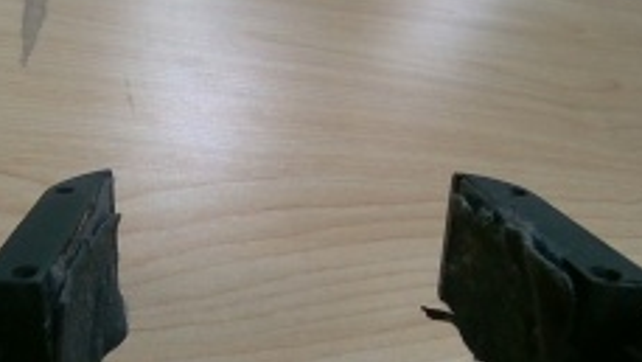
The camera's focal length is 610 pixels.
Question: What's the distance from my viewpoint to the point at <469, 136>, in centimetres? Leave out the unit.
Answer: 25.7

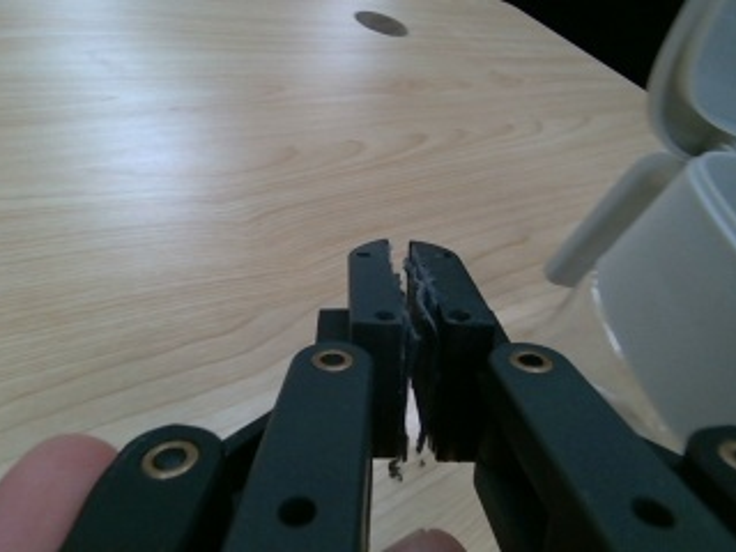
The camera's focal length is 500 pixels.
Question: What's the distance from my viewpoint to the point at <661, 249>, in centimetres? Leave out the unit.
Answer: 12.7

